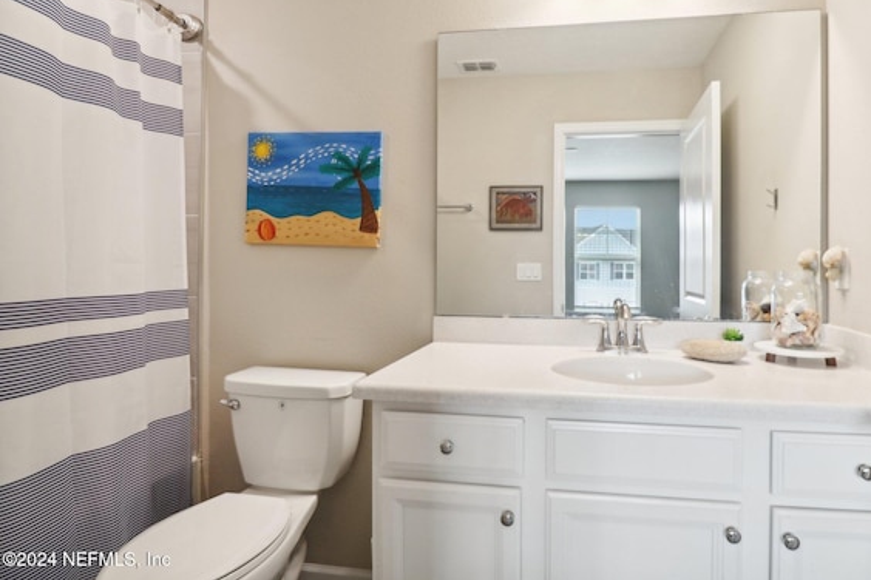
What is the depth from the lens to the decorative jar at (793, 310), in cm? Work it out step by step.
Edges: (796, 274), (796, 348)
Real size parallel to the image plane ≈ 21.6 cm
Apparent size = 348 - 274 = 74 px
Focal length ≈ 500 px
Depth = focal length · real size / apparent size = 500 · 21.6 / 74 = 145.9 cm
